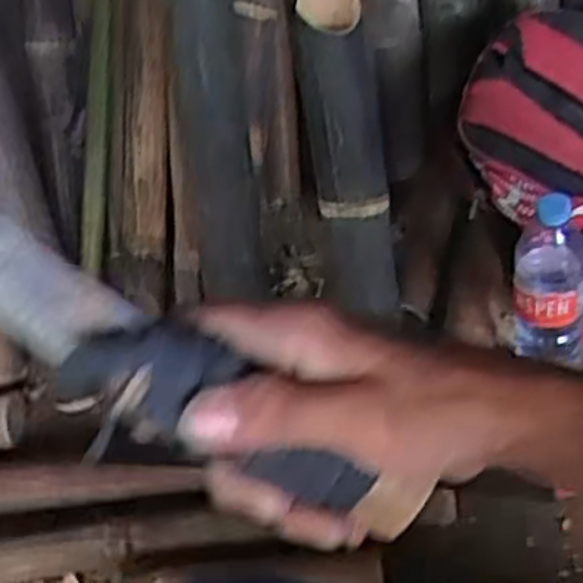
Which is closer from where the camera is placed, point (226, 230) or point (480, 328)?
point (226, 230)

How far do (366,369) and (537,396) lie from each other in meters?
0.07

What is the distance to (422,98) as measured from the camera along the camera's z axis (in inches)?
46.62

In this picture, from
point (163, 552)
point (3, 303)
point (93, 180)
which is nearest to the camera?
point (3, 303)

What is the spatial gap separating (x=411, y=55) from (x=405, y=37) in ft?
0.10

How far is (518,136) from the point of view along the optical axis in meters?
0.97

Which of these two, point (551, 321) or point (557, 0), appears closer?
point (551, 321)

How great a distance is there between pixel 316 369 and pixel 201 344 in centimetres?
4.4

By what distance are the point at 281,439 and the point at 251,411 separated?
15 mm

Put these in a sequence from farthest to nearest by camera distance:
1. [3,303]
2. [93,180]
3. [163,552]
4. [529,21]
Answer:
[93,180] → [529,21] → [163,552] → [3,303]

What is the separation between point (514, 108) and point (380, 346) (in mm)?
704

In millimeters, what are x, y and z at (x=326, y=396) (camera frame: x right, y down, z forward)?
(13, 38, 340)

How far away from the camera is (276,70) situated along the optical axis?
1.19 meters

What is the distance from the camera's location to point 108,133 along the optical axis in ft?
3.75

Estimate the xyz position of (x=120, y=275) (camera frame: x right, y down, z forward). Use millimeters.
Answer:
(-195, -18, 1092)

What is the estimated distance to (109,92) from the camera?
1115mm

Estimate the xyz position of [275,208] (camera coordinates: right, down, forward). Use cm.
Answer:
(-2.1, -10.7, 125.2)

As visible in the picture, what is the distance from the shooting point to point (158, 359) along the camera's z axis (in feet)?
1.14

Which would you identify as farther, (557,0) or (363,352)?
(557,0)

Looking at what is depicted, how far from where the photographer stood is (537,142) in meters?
0.97

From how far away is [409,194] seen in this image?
1.21 meters

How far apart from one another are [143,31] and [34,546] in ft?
1.80

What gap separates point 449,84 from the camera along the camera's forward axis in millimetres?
1198
